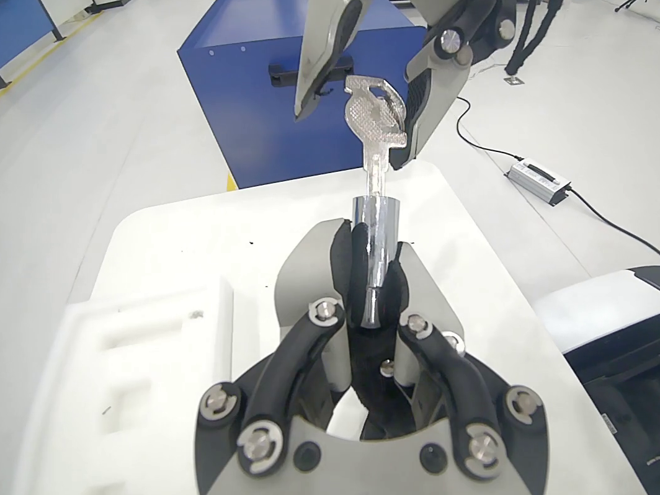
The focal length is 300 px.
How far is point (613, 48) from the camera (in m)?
2.695
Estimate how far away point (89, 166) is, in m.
1.648
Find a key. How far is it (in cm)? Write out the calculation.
Pixel: (377, 119)
Opposite edges: (356, 135), (406, 133)
Size in the image = √((406 − 356)² + (135 − 133)²) = 50 px
True size ≈ 2.2 cm
Distance from the camera = focal length × true size ÷ size in the image = 300 × 2.2 ÷ 50 = 13.2 cm
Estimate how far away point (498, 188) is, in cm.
148.6
